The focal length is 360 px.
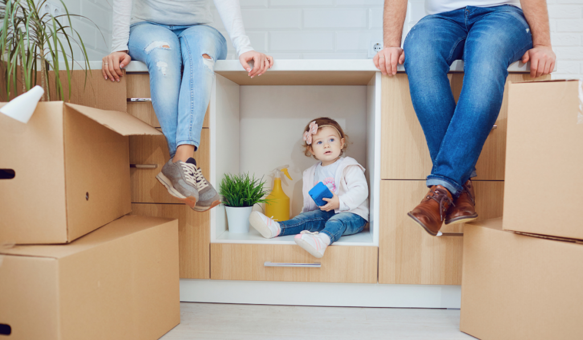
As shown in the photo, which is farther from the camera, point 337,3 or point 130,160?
point 337,3

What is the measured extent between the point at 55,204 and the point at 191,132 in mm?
401

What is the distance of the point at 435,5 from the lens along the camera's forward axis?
114cm

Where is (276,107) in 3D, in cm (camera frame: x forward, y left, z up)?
(158, 6, 27)

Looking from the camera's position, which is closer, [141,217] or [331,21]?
[141,217]

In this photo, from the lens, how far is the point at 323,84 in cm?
149

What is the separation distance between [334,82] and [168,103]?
0.66 metres

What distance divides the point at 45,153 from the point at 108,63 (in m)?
0.49

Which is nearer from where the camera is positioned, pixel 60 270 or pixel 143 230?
pixel 60 270

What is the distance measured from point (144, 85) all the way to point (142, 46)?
0.40 ft

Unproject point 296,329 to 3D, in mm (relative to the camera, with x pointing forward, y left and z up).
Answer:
(1013, -14, -449)

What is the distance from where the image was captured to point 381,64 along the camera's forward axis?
1.10 m

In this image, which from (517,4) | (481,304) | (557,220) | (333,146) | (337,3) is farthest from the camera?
(337,3)

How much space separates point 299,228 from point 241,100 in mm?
628

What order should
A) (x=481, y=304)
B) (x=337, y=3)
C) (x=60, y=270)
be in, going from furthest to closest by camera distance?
(x=337, y=3) → (x=481, y=304) → (x=60, y=270)

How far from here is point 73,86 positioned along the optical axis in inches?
45.7

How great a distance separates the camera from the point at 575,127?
2.43 ft

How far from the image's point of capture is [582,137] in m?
0.73

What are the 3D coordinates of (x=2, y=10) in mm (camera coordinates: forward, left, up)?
(1021, 820, 453)

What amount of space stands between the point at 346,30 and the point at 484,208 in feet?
3.47

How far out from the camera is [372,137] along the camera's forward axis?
3.96ft

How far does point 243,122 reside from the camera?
5.17 ft

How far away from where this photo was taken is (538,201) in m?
0.79
